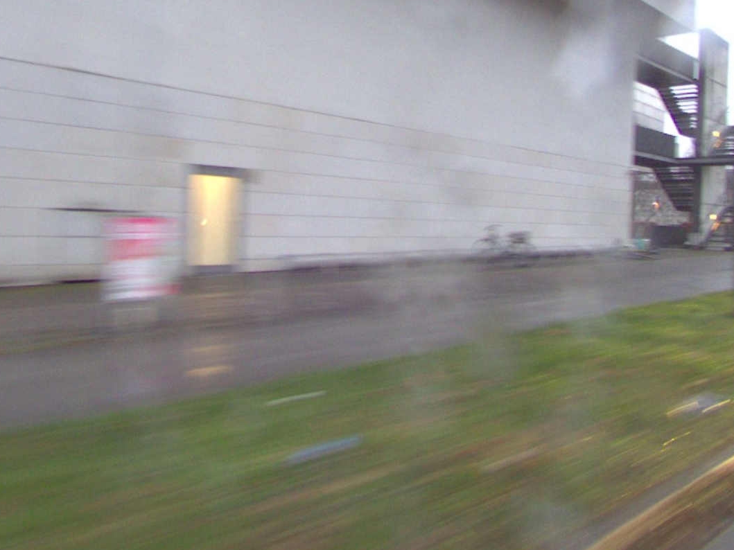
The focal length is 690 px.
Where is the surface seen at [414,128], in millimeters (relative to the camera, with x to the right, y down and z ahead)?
(1223, -3716, 18120)

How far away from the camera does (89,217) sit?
11.5 metres

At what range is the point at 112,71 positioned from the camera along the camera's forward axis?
11.5 meters

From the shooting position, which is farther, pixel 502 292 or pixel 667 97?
pixel 667 97

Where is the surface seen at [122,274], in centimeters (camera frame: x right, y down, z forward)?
(-259, 0, 708)

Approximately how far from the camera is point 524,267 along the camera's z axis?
61.0ft

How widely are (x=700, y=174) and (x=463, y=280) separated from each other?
26.2 meters

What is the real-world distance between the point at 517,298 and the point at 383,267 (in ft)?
16.7

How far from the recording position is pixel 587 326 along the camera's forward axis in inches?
330

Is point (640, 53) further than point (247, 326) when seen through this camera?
Yes

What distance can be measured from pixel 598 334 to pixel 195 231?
26.3ft

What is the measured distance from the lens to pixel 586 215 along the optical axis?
84.7 ft

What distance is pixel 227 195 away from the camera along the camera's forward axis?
13.8 m

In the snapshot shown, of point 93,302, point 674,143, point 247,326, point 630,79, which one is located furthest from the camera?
point 674,143

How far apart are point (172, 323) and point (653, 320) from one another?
19.0ft

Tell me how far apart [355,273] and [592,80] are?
15272 mm

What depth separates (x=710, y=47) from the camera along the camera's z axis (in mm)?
35048

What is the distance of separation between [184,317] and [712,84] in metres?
34.3

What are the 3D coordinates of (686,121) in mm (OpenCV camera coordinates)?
(17340, -8136, 39085)

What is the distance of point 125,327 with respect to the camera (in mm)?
7429

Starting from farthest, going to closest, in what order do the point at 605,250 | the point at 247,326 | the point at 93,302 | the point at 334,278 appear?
the point at 605,250, the point at 334,278, the point at 93,302, the point at 247,326

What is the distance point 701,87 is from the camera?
3528 cm

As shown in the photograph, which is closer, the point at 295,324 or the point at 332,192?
the point at 295,324
